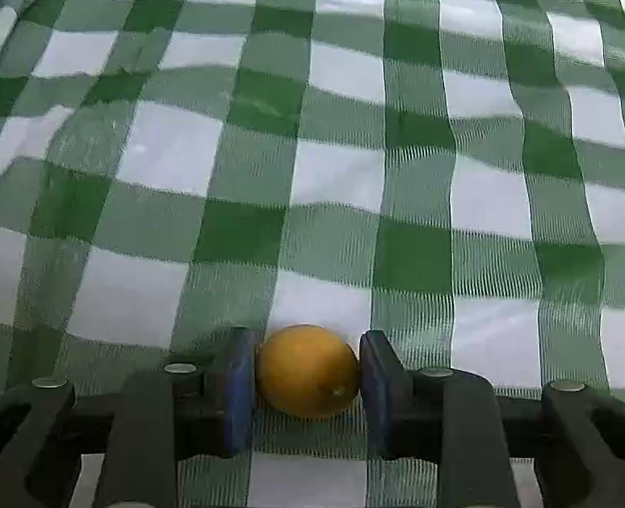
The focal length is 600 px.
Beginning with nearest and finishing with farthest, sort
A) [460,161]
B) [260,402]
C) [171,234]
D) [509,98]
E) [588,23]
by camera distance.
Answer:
[260,402] < [171,234] < [460,161] < [509,98] < [588,23]

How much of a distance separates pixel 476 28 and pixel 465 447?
24.4 cm

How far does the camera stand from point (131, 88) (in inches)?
8.42

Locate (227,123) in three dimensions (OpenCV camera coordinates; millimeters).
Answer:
(-31, -48, 216)

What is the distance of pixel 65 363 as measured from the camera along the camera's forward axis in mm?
165

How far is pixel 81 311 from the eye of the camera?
0.173 metres

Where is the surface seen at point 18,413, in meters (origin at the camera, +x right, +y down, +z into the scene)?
(-0.047, 0.026, 0.086)

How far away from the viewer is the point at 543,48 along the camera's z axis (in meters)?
0.272

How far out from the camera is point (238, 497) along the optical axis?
0.158 m

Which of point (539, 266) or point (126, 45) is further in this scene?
point (126, 45)

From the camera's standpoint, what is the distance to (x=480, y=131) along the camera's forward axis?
237 mm

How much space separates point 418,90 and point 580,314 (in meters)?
0.114

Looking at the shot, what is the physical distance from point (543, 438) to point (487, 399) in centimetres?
1.3

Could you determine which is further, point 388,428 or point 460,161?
point 460,161

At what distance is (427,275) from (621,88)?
0.161 metres

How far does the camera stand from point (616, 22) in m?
0.293

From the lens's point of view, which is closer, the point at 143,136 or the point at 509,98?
the point at 143,136

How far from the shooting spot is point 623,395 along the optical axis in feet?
0.630

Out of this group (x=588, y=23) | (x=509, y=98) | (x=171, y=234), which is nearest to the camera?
(x=171, y=234)

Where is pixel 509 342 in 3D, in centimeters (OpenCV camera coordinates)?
(6.6, 3.1, 19.5)

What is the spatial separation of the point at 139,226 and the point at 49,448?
0.397 feet

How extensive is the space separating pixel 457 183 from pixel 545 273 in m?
0.047

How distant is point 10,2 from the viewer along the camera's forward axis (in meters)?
0.227
